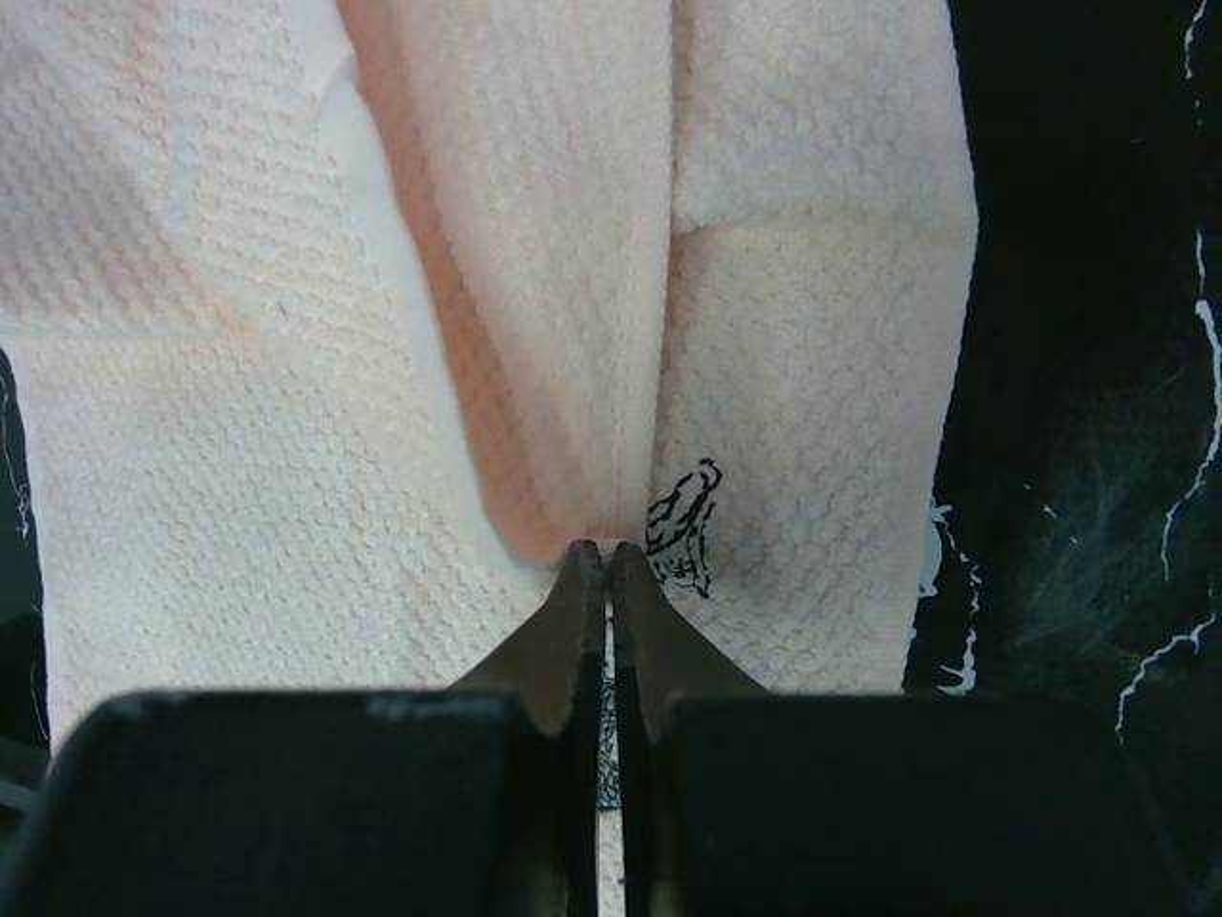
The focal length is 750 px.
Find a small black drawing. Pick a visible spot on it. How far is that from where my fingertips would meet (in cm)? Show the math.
Where the fingertips would meet: pixel (609, 564), depth ~ 14.9 cm
Small black drawing: pixel (676, 526), depth ~ 14.7 cm
Forward = object depth - fingertip depth = 14.7 - 14.9 = -0.2 cm
Right of the fingertips ~ 1.3 cm
Down from the fingertips ~ -0.8 cm
Distance = sqrt(forward**2 + right**2 + down**2) = sqrt((-0.2)**2 + 1.3**2 + (-0.8)**2) = 1.5 cm
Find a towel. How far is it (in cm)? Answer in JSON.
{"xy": [396, 297], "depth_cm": 15.2}
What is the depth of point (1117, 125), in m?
0.113
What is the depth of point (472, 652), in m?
0.172
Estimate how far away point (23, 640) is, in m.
0.239
